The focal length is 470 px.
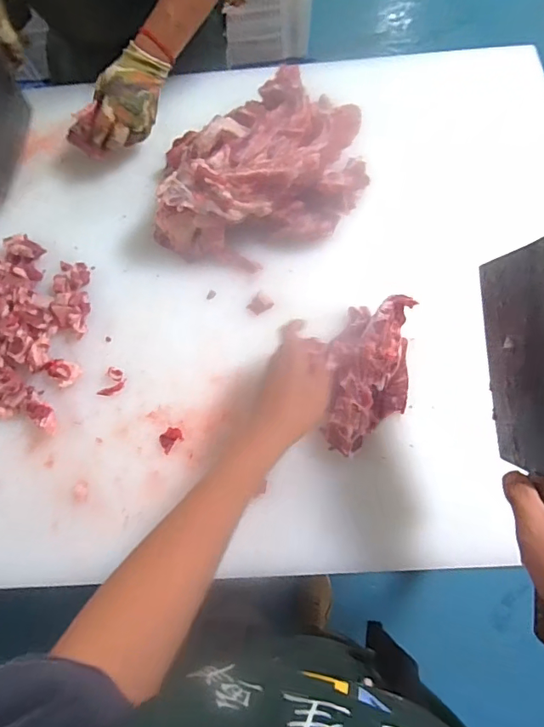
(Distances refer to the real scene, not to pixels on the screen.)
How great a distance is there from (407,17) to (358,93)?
1.304 meters

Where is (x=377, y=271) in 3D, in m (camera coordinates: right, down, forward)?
(0.145, -0.125, 0.648)

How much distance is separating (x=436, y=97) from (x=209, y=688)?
31.74 inches

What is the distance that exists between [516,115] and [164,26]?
52.1cm

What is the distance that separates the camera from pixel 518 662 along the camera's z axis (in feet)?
3.679

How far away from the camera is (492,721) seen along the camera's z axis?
113.1cm

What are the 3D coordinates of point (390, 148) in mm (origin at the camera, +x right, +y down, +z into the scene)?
(178, -322, 710)

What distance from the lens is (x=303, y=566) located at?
557mm

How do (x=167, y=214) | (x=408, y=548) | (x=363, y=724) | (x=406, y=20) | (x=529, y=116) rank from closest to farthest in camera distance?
(x=363, y=724), (x=408, y=548), (x=167, y=214), (x=529, y=116), (x=406, y=20)

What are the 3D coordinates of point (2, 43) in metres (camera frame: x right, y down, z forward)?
(-0.372, -0.441, 0.654)

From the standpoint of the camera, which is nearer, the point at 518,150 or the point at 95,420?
the point at 95,420

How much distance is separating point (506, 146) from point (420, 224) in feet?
0.630

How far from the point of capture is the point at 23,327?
62.9cm

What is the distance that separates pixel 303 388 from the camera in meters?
0.504

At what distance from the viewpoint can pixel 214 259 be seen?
664mm

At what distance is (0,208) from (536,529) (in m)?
0.790

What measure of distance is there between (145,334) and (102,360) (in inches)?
2.63

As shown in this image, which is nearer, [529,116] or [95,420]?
[95,420]

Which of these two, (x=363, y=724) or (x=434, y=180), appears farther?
(x=434, y=180)

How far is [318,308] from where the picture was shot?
0.650 metres

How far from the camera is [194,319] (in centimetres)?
64.8

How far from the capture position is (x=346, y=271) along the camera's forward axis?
2.142 feet

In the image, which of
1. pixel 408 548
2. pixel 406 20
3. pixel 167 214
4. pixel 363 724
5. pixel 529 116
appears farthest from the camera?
pixel 406 20
